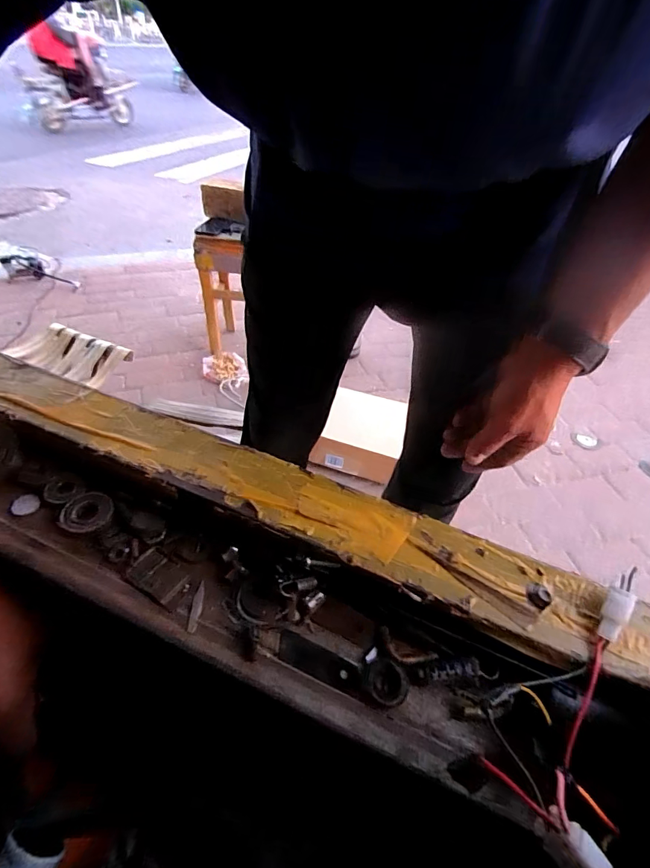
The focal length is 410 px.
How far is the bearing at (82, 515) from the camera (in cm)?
30.0
